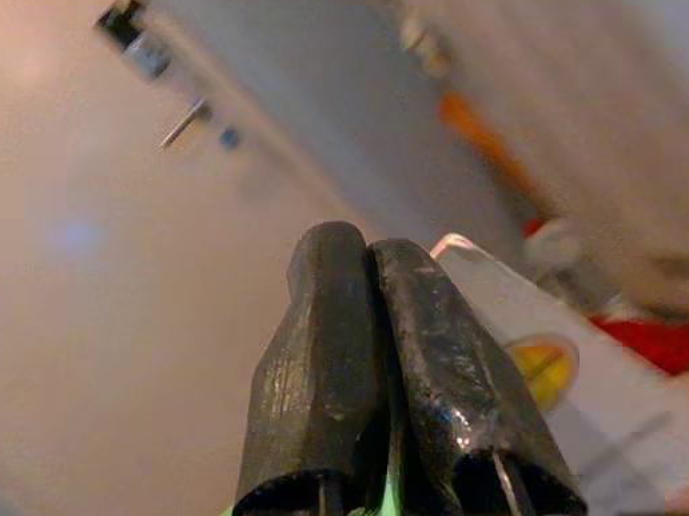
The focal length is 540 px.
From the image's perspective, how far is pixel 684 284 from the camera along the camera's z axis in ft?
2.776

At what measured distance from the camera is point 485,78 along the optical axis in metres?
0.862

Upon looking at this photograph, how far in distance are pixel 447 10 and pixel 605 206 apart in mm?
391

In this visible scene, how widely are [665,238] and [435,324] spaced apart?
0.876 metres

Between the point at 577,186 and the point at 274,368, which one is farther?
the point at 577,186

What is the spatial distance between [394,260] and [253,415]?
29mm

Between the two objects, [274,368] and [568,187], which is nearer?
[274,368]

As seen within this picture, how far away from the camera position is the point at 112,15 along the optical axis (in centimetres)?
102.3

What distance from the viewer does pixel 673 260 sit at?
0.825 meters

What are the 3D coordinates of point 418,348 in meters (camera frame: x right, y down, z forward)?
(0.009, 0.011, 0.064)

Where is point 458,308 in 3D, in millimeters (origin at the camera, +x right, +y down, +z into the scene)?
(14, 6, 70)

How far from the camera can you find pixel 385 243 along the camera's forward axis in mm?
86

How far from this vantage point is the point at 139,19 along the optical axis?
1037 millimetres

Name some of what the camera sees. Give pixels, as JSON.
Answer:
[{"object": "white flat board", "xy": [590, 387]}]

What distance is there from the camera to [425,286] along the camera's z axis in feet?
0.240

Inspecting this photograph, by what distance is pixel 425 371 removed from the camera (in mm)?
63

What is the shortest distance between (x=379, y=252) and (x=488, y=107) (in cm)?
90.1
